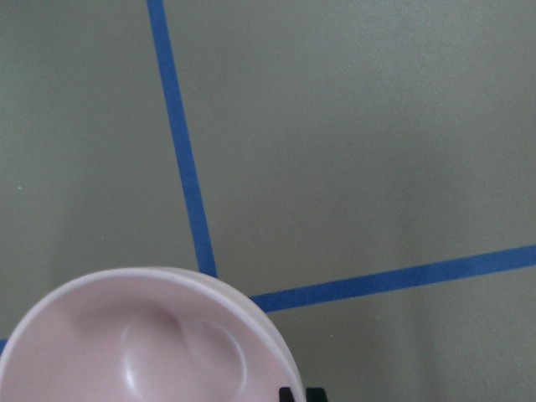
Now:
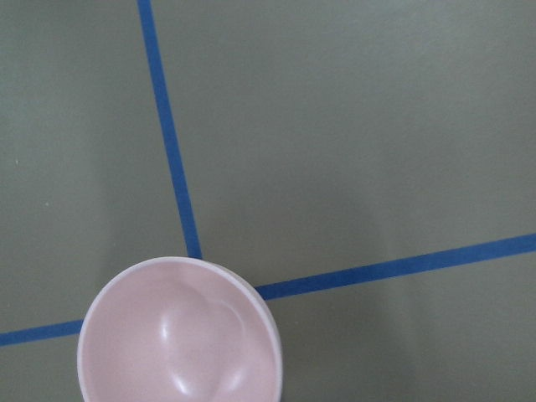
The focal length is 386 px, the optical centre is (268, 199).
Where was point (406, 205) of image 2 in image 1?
[462, 194]
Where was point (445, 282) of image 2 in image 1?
[510, 287]
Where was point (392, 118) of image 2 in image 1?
[446, 91]
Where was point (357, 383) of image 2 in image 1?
out of view
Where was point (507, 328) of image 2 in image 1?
out of view
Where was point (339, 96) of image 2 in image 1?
[382, 65]
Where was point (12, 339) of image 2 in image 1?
out of view
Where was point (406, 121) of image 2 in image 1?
[463, 95]
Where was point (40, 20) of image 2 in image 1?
out of view
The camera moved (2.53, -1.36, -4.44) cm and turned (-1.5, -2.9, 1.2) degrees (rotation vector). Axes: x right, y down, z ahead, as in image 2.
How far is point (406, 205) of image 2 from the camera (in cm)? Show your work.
Same point in image 1: (462, 194)
Lens distortion: small
With the camera's turn undone = (462, 194) rotated by (1.5, 2.9, -1.2) degrees = (487, 179)
Shift in x = 487 - 406 = 81 px
Pixels from centre = 487 - 268 = 219 px
Depth = (focal length · move right - pixels from centre · move ahead) / shift = (386 · 2.53 - 219 · (-4.44)) / 81 = (976.58 - (-972.36)) / 81 = 1948.94 / 81 = 24.1 cm
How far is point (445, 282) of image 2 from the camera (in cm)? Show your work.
Same point in image 1: (510, 287)
Lens distortion: small
With the camera's turn undone = (510, 287) rotated by (1.5, 2.9, -1.2) degrees = (538, 274)
Shift in x = 538 - 445 = 93 px
Pixels from centre = 538 - 268 = 270 px
Depth = (focal length · move right - pixels from centre · move ahead) / shift = (386 · 2.53 - 270 · (-4.44)) / 93 = (976.58 - (-1198.8)) / 93 = 2175.38 / 93 = 23.4 cm
